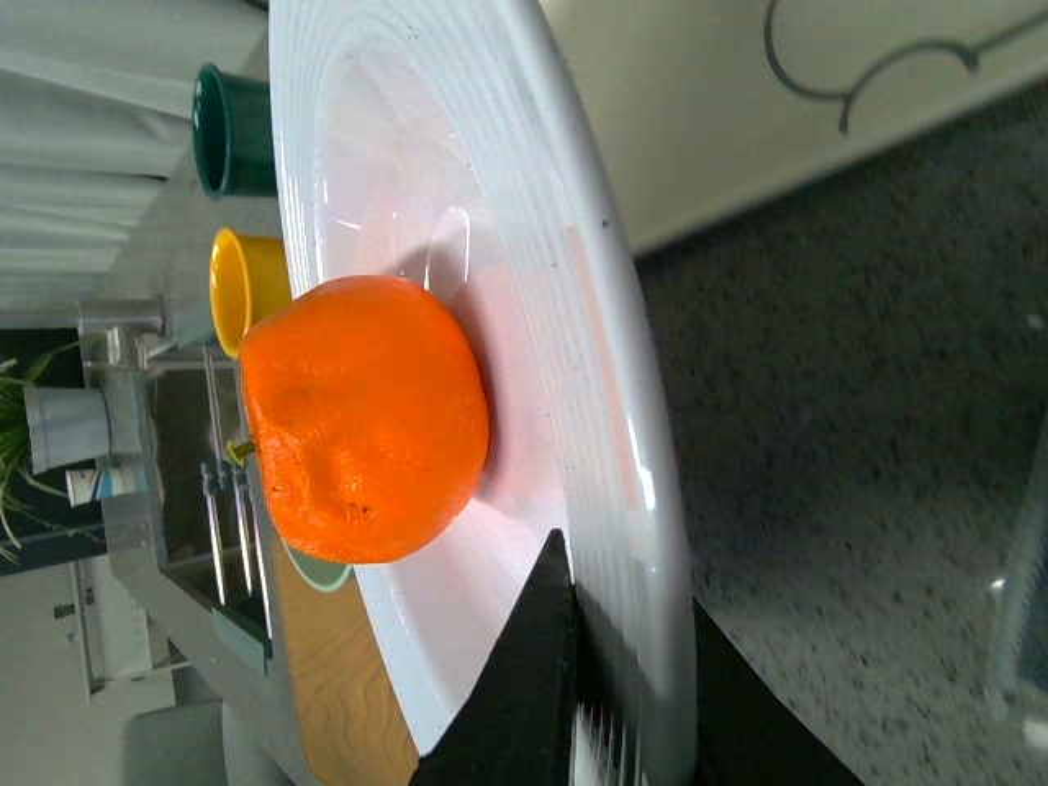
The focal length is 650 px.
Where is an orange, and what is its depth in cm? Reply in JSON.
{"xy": [365, 405], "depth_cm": 14.2}
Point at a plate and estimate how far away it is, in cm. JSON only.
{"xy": [438, 164], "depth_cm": 15.4}
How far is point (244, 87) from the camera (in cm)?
37.4
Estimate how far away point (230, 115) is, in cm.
36.5
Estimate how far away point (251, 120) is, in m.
0.37
